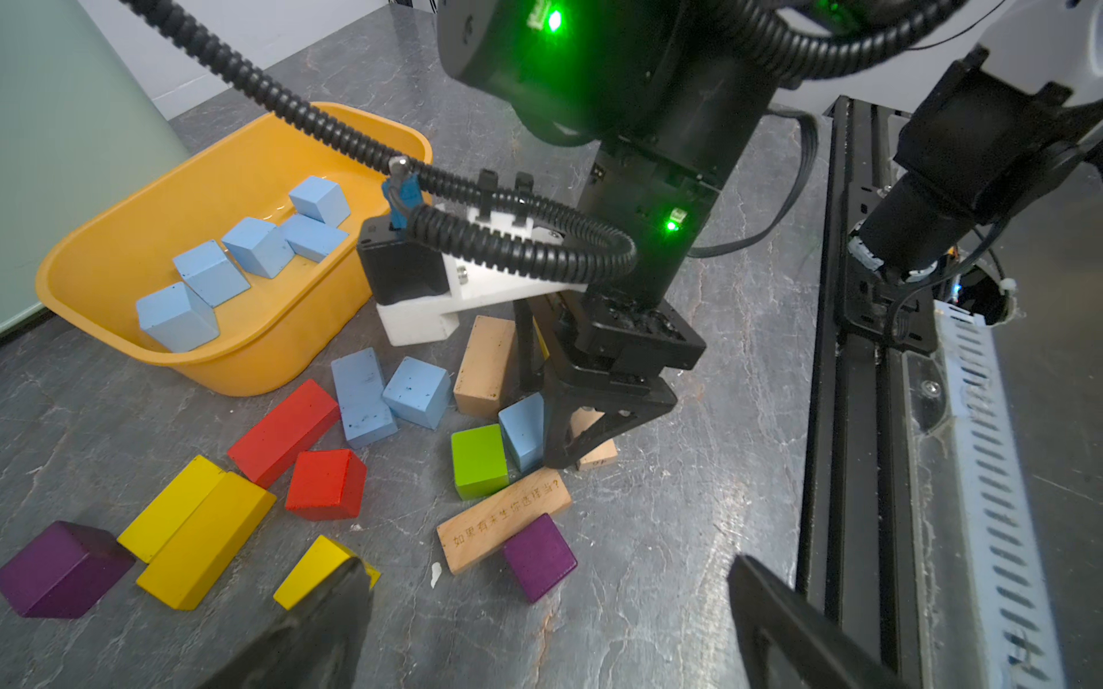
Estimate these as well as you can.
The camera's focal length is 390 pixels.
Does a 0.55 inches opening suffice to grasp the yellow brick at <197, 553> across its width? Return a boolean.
False
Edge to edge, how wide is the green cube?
1.1 inches
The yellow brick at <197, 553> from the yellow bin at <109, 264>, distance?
8.0 inches
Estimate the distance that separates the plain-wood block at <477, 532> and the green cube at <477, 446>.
1.7 inches
